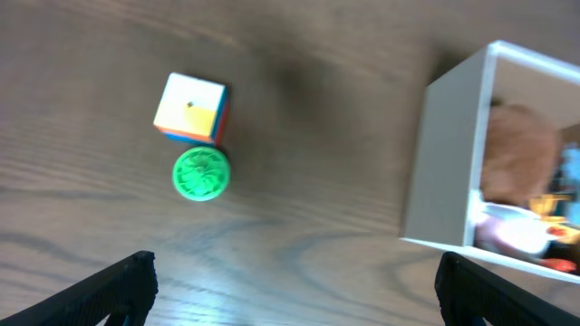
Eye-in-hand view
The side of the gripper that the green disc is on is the left.
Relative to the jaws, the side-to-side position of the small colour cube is 9 cm left.
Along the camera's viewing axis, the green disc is 28 cm out.
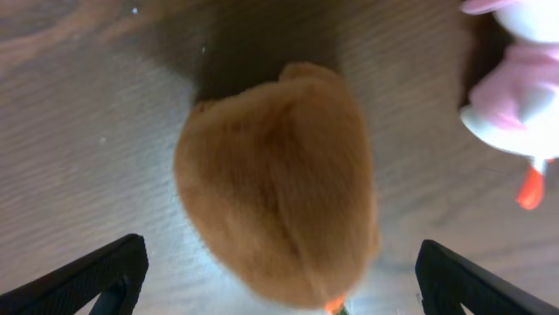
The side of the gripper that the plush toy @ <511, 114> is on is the right.
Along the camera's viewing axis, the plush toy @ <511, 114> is 14 cm out.
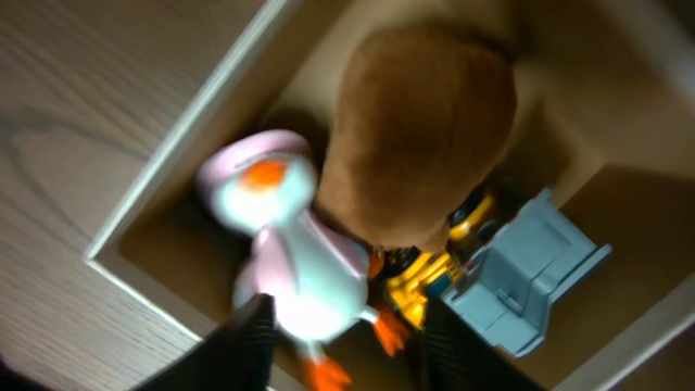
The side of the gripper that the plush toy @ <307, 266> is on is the left.
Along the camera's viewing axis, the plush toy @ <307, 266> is 16 cm out.
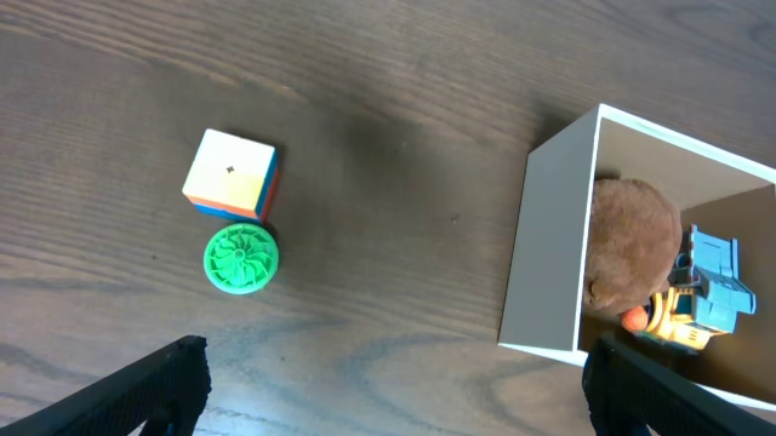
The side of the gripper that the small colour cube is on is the left.
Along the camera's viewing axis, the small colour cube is 27 cm out.
